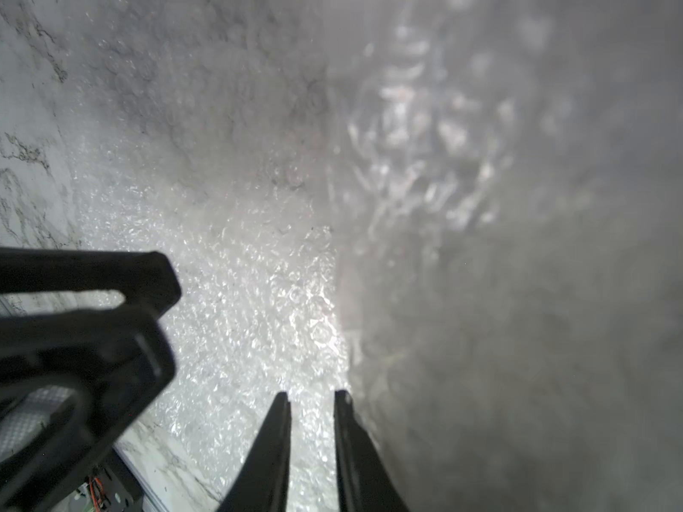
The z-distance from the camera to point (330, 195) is 12.4 centimetres.
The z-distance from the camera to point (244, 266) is 15.3 centimetres.
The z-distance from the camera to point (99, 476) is 28.0 centimetres.
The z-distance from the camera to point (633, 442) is 9.9 centimetres.
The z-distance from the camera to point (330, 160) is 12.1 centimetres.
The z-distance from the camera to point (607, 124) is 8.6 centimetres.
